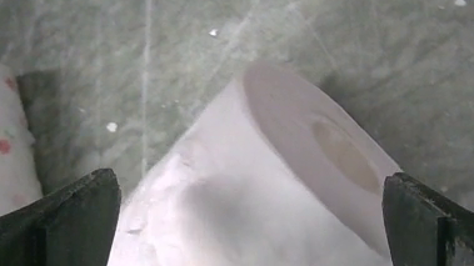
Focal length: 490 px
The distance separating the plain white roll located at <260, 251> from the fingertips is 1.1 in.
